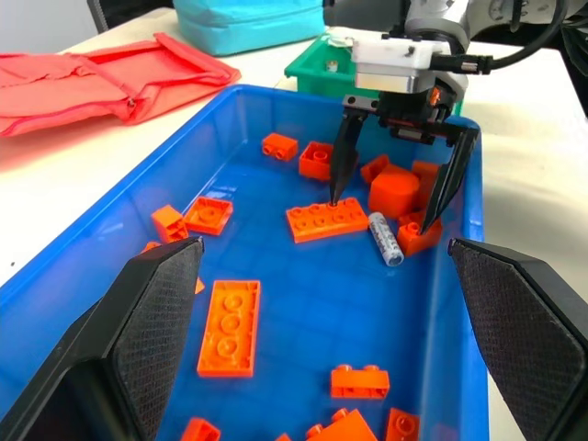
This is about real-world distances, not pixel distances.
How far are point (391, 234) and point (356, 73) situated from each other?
0.116m

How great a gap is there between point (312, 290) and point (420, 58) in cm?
15.5

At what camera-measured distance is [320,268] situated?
10.22 inches

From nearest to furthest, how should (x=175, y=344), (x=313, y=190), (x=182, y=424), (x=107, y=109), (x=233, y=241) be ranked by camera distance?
(x=175, y=344) < (x=182, y=424) < (x=233, y=241) < (x=313, y=190) < (x=107, y=109)

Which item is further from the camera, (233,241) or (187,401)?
(233,241)

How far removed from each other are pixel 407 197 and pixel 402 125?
0.181ft

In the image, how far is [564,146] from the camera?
39.6 centimetres

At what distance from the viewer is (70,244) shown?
0.665 feet

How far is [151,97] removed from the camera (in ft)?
1.365

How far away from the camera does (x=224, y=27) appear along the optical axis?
0.544 meters

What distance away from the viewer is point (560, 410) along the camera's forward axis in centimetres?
5.9

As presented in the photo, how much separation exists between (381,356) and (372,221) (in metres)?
0.103

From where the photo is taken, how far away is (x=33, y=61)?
454 millimetres

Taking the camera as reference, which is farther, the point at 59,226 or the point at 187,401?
the point at 59,226

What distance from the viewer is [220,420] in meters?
0.188

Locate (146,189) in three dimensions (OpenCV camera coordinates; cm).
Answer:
(-10.3, -2.3, 25.4)

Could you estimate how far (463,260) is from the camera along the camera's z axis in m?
0.095

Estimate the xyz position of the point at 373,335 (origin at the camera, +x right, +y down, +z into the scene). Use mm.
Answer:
(49, 70, 222)

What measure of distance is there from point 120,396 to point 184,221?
0.211 m

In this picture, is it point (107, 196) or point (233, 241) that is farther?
point (233, 241)

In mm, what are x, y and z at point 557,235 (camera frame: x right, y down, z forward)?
(214, 10, 290)

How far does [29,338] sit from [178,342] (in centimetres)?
16.3

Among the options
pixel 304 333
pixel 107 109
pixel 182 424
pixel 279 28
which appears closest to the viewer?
pixel 182 424
